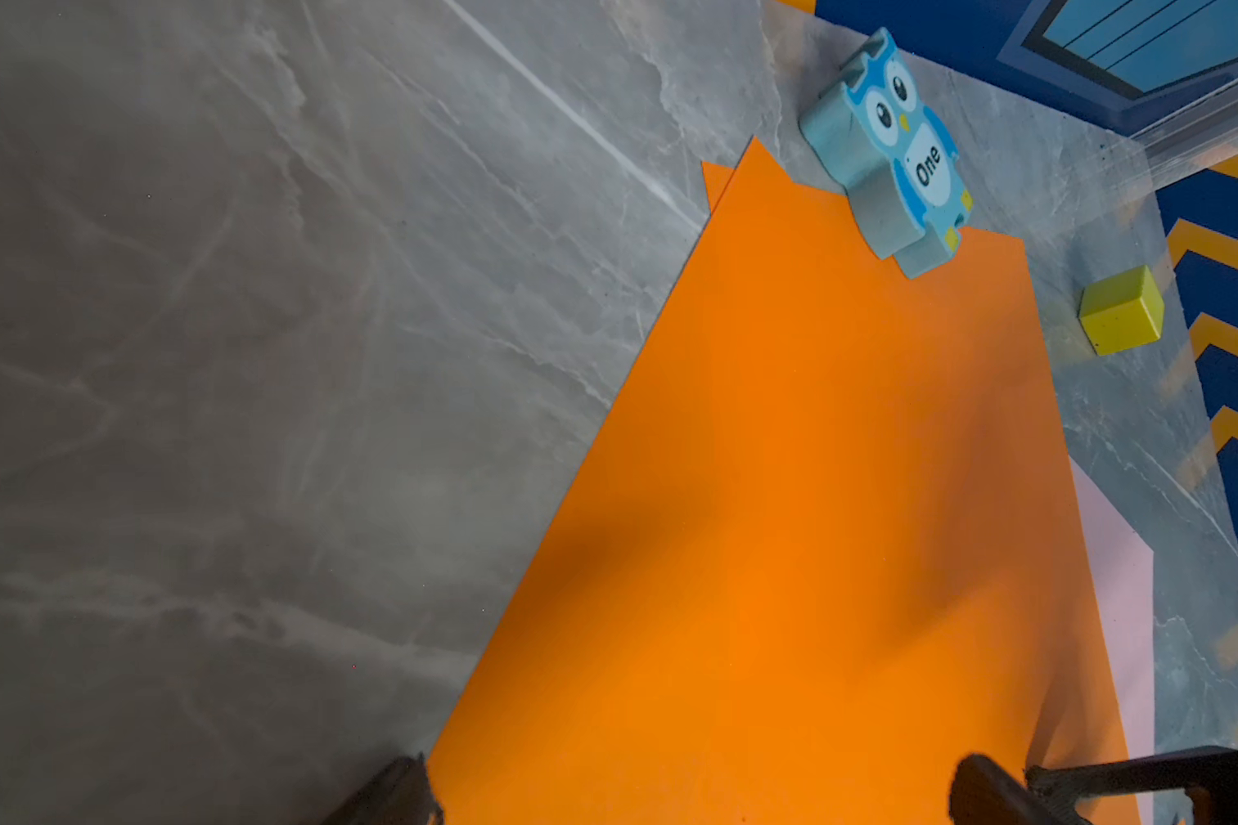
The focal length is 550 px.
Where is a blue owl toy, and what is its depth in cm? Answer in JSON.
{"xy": [883, 145], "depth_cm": 18.3}
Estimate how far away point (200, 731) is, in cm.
8.2
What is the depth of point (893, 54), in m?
0.20
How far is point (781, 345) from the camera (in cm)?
16.7
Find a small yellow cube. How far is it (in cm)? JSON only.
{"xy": [1123, 302], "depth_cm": 29.8}
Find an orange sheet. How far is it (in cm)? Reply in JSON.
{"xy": [801, 612], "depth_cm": 15.8}
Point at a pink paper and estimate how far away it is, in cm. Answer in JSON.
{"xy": [1117, 550], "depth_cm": 30.4}
